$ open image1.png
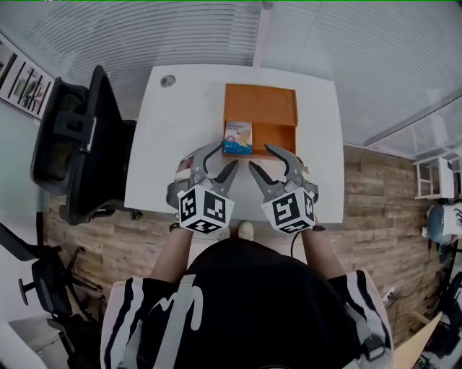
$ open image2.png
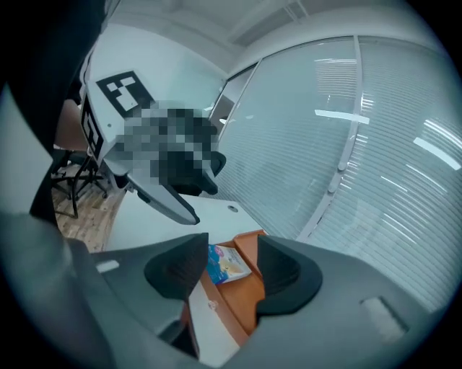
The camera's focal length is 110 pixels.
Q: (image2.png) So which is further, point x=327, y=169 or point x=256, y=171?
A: point x=256, y=171
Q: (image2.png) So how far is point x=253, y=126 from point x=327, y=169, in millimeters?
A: 628 mm
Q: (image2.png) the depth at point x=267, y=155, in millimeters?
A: 665 mm
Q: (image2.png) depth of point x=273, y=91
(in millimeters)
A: 723 mm
